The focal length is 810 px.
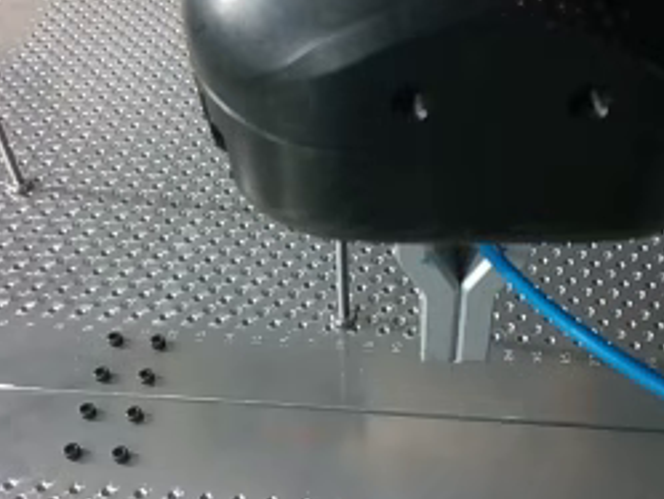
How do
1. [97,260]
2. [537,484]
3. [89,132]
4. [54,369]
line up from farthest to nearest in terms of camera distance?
[89,132], [97,260], [54,369], [537,484]

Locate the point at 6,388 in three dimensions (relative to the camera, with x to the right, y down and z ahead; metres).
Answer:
(-0.217, 0.093, 0.558)

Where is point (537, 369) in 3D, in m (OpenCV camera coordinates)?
(0.143, 0.084, 0.554)

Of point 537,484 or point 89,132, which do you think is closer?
point 537,484

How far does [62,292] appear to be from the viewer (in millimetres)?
618

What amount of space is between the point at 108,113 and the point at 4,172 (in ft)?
0.362

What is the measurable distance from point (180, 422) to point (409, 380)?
0.155m

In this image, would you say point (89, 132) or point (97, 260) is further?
point (89, 132)

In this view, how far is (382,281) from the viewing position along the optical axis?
0.618m

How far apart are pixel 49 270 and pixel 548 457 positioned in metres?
0.392

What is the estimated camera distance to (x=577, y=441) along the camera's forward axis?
512 mm

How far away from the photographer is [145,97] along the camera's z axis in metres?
0.795

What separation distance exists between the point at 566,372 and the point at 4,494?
1.213ft

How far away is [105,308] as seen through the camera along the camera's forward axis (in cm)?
60.5

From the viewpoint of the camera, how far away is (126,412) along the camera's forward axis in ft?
1.761

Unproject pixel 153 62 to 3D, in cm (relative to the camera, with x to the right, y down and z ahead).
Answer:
(-17.7, -18.6, 83.7)

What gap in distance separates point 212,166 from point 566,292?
322 mm

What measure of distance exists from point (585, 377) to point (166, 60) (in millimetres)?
527

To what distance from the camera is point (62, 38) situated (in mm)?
869

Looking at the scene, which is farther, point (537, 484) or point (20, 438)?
point (20, 438)

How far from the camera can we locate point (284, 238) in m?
0.655

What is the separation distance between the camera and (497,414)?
1.735 feet

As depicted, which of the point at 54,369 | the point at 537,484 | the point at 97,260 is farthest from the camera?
the point at 97,260
